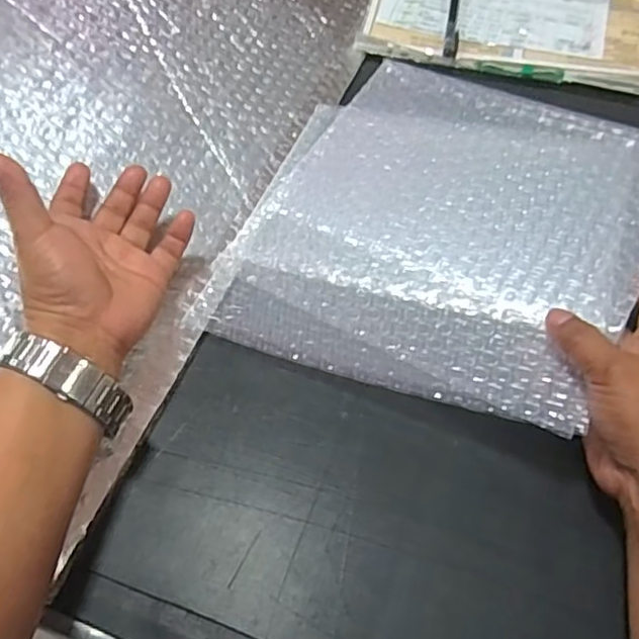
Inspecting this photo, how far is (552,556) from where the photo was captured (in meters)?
0.350

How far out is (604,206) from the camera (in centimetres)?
41.3

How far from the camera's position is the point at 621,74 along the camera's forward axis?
0.568 metres

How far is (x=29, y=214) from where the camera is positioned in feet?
1.133

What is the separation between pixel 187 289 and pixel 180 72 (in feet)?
0.649

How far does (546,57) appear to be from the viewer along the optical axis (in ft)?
1.927

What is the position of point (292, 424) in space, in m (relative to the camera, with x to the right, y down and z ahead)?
(-0.016, 0.063, 0.396)

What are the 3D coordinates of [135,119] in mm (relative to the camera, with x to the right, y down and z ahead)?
(-137, -150, 482)

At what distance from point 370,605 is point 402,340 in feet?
0.482

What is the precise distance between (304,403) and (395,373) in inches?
2.37

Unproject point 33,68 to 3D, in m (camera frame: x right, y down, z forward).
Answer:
(-0.208, -0.184, 0.470)

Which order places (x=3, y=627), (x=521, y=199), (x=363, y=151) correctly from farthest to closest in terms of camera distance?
(x=363, y=151) → (x=521, y=199) → (x=3, y=627)

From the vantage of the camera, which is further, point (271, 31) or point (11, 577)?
point (271, 31)

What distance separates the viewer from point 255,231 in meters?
0.463

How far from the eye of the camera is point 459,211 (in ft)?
1.428

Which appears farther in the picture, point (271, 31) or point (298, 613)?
point (271, 31)

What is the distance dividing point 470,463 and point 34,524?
232 millimetres

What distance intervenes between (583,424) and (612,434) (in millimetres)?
19

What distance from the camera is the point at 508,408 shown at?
0.357 m

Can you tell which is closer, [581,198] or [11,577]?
[11,577]

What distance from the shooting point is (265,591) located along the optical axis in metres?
0.343

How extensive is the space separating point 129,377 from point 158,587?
0.121 meters

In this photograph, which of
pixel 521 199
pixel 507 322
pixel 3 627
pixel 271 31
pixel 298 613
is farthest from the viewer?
pixel 271 31
